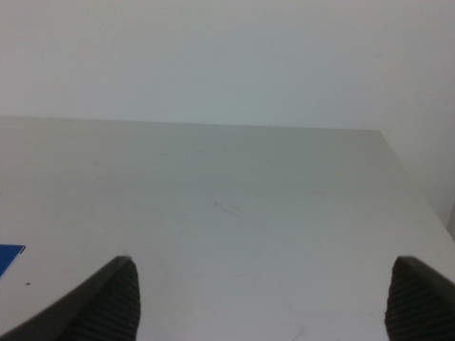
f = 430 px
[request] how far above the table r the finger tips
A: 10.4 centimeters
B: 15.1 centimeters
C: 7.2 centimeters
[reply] B: 15.1 centimeters
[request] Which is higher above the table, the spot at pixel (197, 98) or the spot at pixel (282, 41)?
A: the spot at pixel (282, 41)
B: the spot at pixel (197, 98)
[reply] A: the spot at pixel (282, 41)
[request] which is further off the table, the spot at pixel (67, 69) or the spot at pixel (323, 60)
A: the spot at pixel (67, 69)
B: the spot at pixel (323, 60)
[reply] B: the spot at pixel (323, 60)
